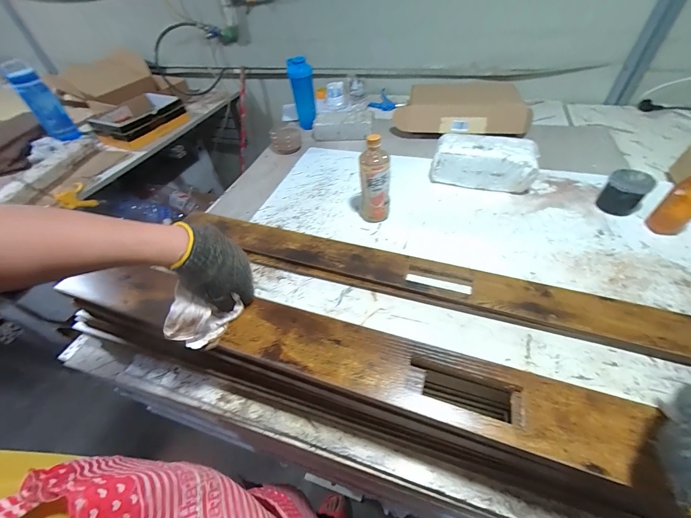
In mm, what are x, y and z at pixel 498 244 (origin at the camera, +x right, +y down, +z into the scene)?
(340, -33, 667)

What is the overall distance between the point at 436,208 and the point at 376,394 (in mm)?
548

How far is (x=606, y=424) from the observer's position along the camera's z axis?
1.006 feet

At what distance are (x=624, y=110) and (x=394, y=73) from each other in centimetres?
88.9

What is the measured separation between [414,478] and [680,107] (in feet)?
4.767

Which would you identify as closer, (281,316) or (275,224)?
(281,316)

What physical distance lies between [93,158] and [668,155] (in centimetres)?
206.8

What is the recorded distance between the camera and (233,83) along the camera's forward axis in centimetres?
166.5

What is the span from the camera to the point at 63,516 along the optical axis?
6.96 inches

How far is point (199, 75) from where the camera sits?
1708 mm

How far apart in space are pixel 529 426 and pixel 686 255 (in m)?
0.611

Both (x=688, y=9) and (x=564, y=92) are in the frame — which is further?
(x=564, y=92)

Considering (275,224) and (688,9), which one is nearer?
(275,224)

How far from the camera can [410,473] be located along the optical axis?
0.391 meters

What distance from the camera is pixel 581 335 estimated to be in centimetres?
50.0

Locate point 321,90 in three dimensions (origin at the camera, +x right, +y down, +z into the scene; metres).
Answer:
(-0.107, -0.743, 1.319)

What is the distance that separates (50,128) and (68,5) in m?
1.063

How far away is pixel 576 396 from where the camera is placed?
1.069 feet

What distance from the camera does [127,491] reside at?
0.184m

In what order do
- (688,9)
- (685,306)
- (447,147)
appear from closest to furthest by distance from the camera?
(685,306), (447,147), (688,9)

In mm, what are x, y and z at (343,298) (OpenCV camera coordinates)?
(-5, 78, 593)

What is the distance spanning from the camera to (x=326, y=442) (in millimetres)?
418

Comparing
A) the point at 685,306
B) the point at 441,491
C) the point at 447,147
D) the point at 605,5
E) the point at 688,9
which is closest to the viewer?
the point at 441,491
